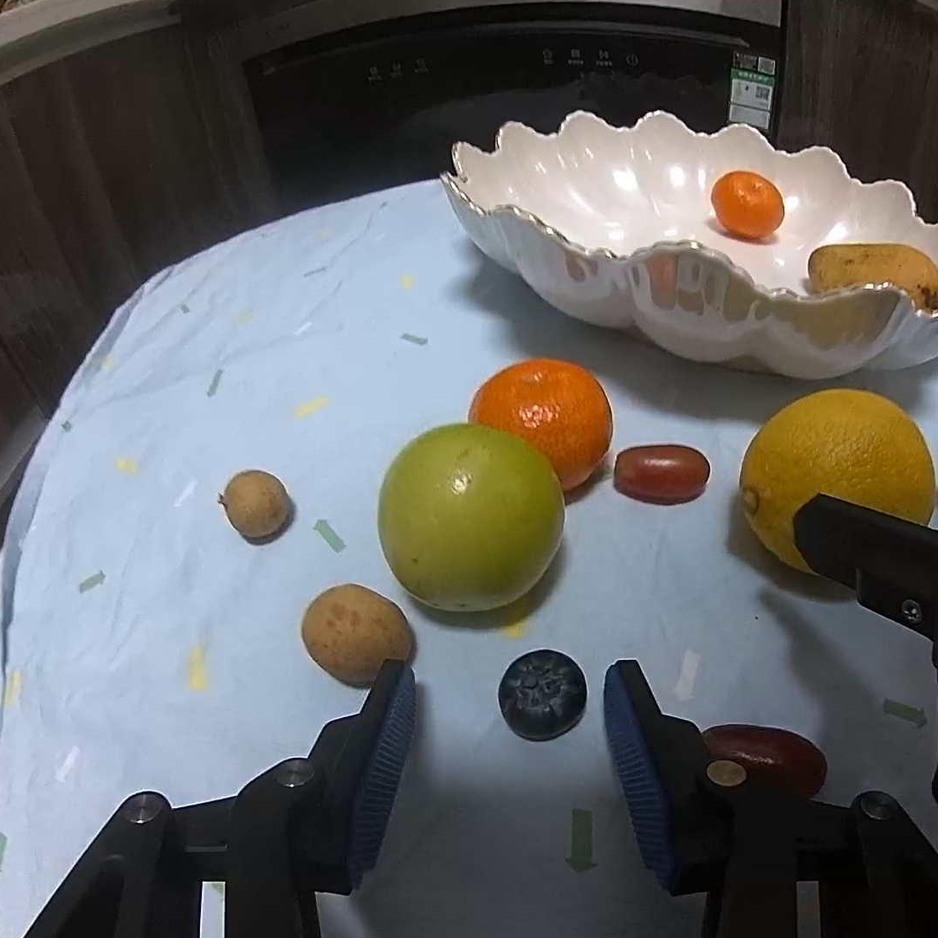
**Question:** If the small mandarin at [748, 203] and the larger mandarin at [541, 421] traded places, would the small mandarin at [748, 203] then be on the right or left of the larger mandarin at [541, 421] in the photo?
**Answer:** left

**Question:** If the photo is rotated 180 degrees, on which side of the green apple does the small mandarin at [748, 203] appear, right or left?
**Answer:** left

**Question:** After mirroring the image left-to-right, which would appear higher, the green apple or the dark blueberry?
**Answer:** the green apple

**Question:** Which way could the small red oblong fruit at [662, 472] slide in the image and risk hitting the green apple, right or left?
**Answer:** left

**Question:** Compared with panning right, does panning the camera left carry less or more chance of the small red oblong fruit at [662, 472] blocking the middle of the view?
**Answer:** less

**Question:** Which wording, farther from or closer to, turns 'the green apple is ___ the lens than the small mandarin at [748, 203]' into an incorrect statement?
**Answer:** farther from

